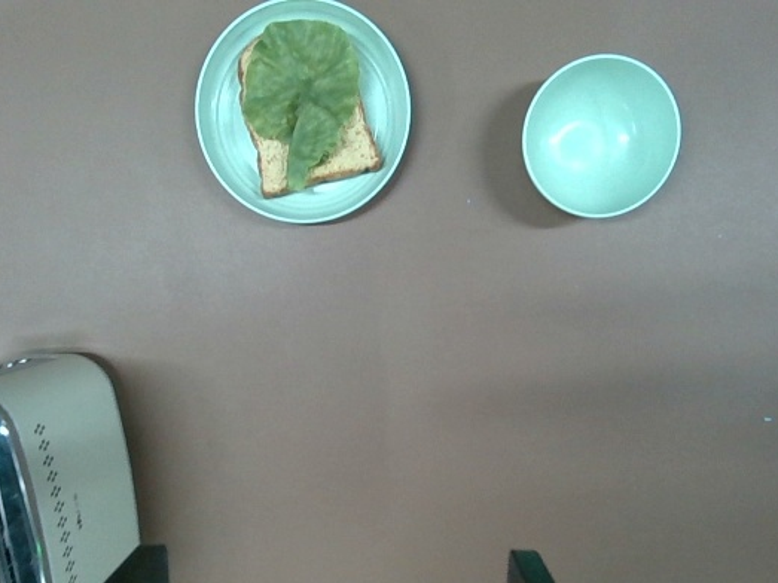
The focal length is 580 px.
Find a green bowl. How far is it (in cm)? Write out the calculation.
Position in the image: (603, 122)
Endpoints: (601, 54), (601, 216)
Span in pixels = 216 - 54 = 162 px
Actual span ≈ 13.4 cm
Depth = focal length × actual span / span in pixels = 580 × 13.4 / 162 = 48.0 cm
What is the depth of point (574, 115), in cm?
52.6
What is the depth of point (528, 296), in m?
0.569
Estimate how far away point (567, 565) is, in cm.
61.5
